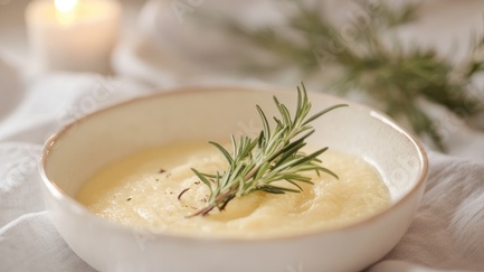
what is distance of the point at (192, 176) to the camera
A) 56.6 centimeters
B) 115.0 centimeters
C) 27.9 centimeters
A) 56.6 centimeters

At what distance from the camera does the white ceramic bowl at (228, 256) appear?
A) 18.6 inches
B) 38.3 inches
A) 18.6 inches

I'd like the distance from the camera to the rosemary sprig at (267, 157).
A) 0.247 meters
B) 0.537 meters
B) 0.537 meters

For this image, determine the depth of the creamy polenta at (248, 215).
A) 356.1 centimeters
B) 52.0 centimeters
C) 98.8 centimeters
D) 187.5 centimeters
B) 52.0 centimeters

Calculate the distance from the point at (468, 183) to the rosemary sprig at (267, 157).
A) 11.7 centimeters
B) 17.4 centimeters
A) 11.7 centimeters

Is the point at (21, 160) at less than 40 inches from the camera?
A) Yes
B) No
A) Yes

